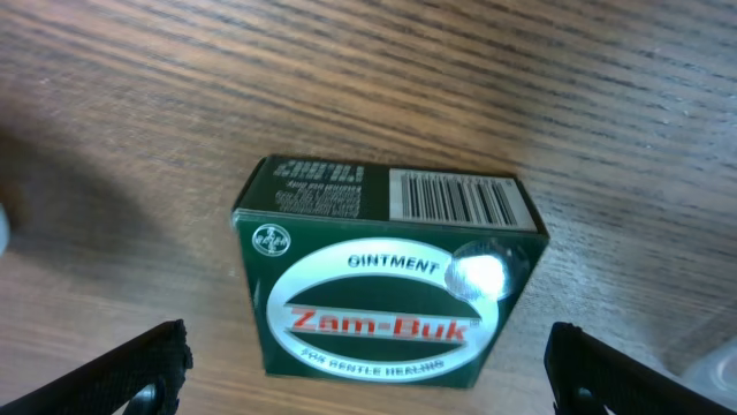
Tell me if the spot at pixel 357,271 is nearer to the camera than 8 in. True or false?
true

What's the distance from my viewpoint to the spot at pixel 538,118 in inches?
3.4 in

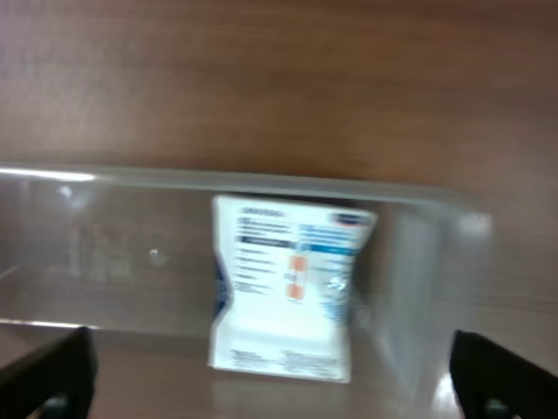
Tell me if the spot at pixel 452,123 is nearer to the camera than 4 in. True or false?
false

What's the distance from my viewpoint to the spot at pixel 33,62 in inches?
9.2 in

